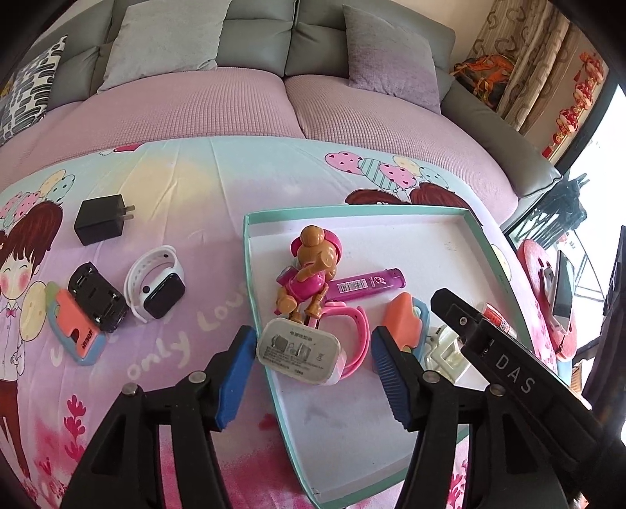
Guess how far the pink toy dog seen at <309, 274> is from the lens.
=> 159 mm.
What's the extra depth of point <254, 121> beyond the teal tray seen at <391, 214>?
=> 113 mm.
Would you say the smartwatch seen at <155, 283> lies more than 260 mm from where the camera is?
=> No.
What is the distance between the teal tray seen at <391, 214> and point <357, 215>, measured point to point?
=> 43 mm.
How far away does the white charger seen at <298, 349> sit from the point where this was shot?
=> 111 mm.
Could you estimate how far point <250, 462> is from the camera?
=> 123 mm.
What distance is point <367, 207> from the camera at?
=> 226 mm.
